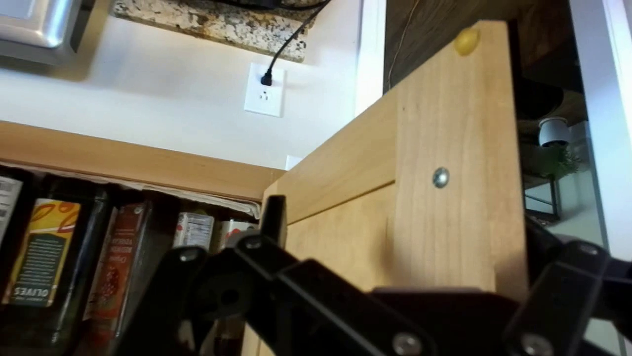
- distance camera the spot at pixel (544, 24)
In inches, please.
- Depth: 66.1 in.
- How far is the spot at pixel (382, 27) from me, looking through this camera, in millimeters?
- Looks like 977 mm.
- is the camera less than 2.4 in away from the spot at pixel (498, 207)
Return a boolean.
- False
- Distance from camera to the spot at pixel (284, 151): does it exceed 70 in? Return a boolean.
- False
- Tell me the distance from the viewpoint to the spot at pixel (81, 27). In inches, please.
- That's 26.0 in.
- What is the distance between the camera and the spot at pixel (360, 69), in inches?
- 36.3 in.
